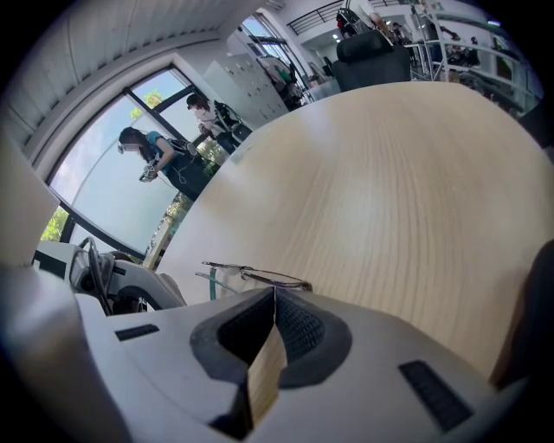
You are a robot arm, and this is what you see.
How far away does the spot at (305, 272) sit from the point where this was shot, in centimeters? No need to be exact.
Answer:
Approximately 12 centimeters
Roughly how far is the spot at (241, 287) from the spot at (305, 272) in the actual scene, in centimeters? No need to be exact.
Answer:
Approximately 9 centimeters
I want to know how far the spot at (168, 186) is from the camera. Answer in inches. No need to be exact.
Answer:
Approximately 59 inches
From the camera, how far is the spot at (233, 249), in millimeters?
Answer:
Approximately 202 millimeters
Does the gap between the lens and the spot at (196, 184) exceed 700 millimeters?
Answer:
Yes
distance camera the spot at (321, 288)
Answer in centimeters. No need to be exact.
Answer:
Approximately 11 centimeters
